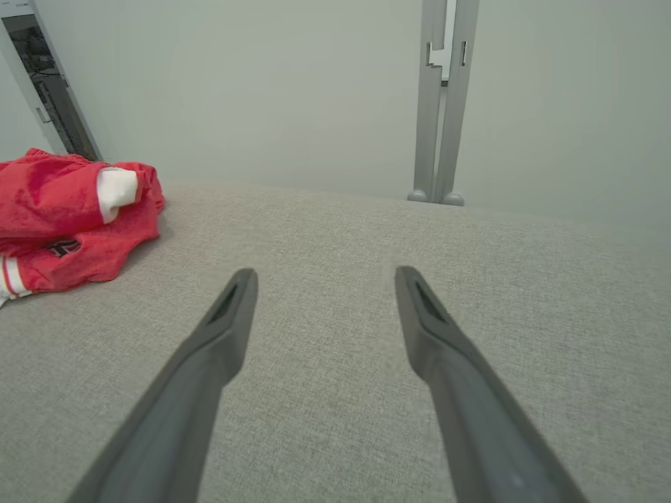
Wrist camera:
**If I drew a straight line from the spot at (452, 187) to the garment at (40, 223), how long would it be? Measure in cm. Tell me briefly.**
Approximately 63.3 cm.

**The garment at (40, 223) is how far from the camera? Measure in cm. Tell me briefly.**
29.2 cm or so.

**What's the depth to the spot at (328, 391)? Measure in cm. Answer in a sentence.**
The camera is 20.9 cm from the spot at (328, 391).

